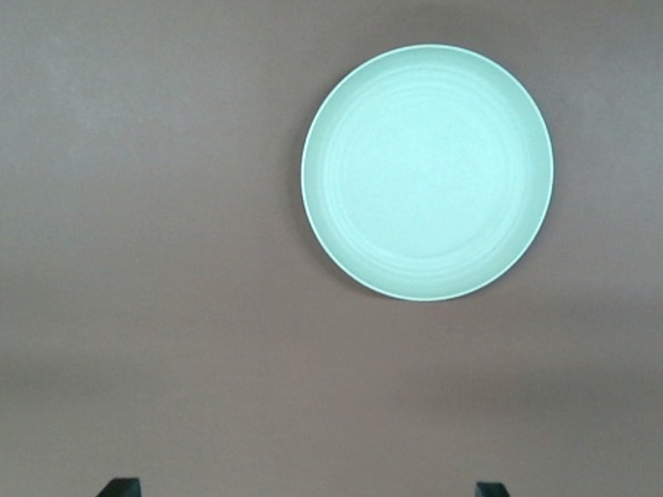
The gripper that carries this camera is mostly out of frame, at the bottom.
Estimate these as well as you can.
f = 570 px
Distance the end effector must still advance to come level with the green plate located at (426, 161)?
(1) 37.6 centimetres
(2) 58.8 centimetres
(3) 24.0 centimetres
(1) 37.6 centimetres
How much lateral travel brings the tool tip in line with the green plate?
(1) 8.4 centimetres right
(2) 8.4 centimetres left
(1) 8.4 centimetres right
